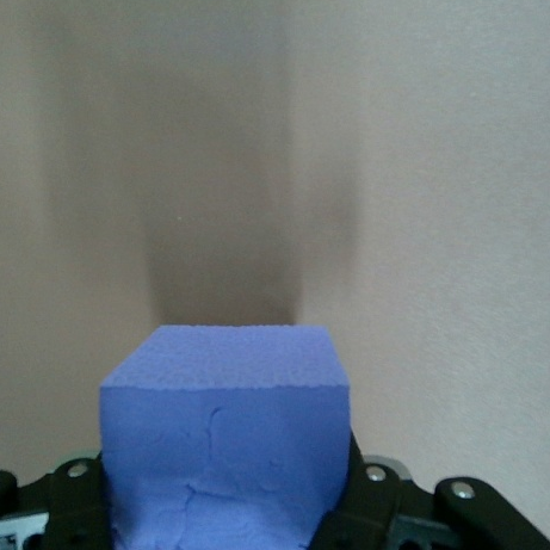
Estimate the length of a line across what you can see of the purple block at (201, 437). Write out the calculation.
True size ≈ 5.9 cm
Opposite edges: (102, 437), (348, 437)
Size in pixels = 348 - 102 = 246 px
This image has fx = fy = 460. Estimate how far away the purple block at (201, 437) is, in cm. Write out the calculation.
Depth = focal length · true size / size in pixels = 460 · 5.9 / 246 = 11.0 cm
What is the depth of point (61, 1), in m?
0.21
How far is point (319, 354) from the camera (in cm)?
13.6
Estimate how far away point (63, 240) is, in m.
0.24
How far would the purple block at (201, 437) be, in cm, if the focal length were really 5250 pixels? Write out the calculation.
Depth = focal length · true size / size in pixels = 5250 · 5.9 / 246 = 125.9 cm
